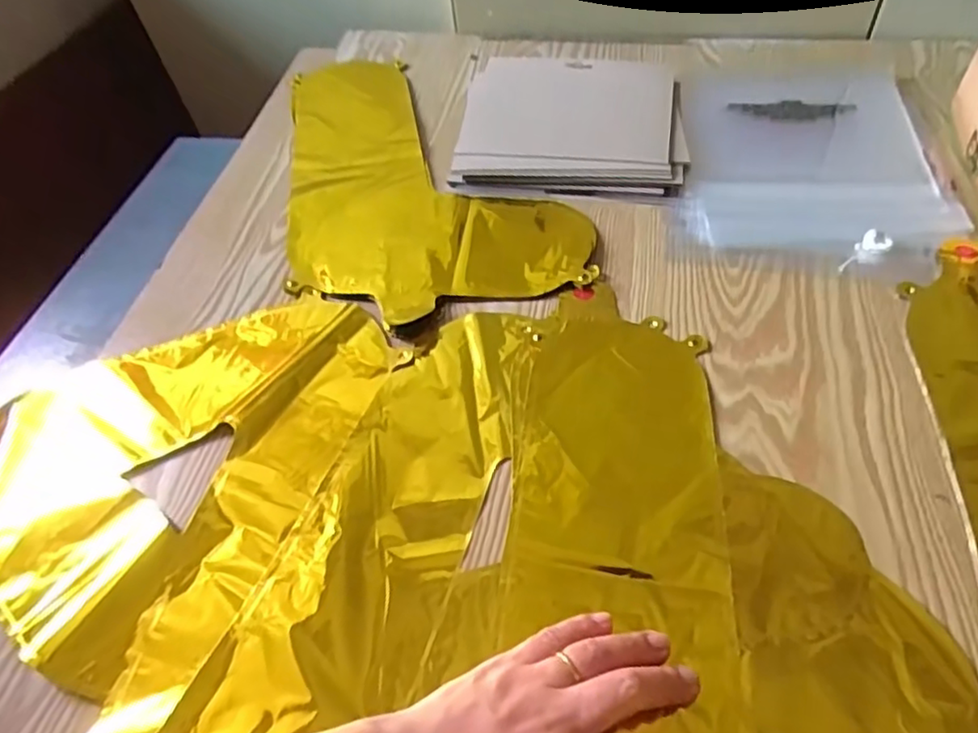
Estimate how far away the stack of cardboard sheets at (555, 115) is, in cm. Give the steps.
Edge pixels: (453, 150), (690, 160)
Real size ≈ 22.7 cm
Size in pixels = √((690 − 453)² + (160 − 150)²) = 237 px
Focal length ≈ 640 px
Distance from the camera = focal length × real size ÷ size in pixels = 640 × 22.7 ÷ 237 = 61.3 cm
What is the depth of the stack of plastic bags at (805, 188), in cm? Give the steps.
Edge pixels: (673, 226), (974, 226)
Real size ≈ 27.1 cm
Size in pixels = 974 − 673 = 301 px
Distance from the camera = focal length × real size ÷ size in pixels = 640 × 27.1 ÷ 301 = 57.6 cm
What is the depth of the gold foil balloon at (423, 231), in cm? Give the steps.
Edge pixels: (286, 230), (597, 230)
Real size ≈ 29.3 cm
Size in pixels = 597 − 286 = 311 px
Distance from the camera = focal length × real size ÷ size in pixels = 640 × 29.3 ÷ 311 = 60.3 cm
